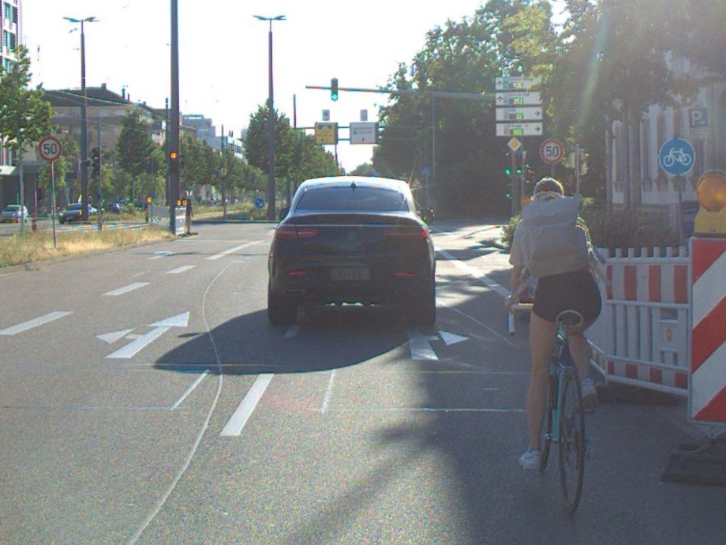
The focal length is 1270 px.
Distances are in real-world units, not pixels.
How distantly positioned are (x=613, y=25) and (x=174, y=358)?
19.9 m

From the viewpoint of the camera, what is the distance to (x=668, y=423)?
881 centimetres

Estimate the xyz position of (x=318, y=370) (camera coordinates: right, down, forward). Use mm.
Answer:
(-395, 831, 11520)

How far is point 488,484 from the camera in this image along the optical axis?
6918 millimetres

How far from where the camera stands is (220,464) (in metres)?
7.41

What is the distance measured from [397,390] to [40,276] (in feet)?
52.3

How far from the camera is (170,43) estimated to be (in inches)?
1988

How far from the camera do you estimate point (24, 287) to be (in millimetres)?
21323

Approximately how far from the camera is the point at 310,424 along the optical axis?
8.77 m

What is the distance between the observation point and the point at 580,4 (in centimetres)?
2960

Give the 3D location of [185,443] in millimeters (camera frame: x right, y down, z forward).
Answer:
(-1099, 1004, 8027)

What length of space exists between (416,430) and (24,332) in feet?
23.9

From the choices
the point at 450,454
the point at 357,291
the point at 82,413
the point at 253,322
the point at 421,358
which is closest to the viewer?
the point at 450,454

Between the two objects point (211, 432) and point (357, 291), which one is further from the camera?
point (357, 291)

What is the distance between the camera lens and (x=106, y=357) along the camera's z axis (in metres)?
12.3

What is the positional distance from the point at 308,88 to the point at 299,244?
3620 cm

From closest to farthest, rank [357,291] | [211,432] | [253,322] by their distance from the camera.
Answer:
1. [211,432]
2. [357,291]
3. [253,322]

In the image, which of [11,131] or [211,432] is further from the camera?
[11,131]

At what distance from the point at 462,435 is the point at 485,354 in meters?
4.41

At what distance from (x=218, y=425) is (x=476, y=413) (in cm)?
187

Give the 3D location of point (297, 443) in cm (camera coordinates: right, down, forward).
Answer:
(-41, 101, 805)

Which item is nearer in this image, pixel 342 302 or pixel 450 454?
pixel 450 454

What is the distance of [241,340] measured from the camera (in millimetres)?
13878
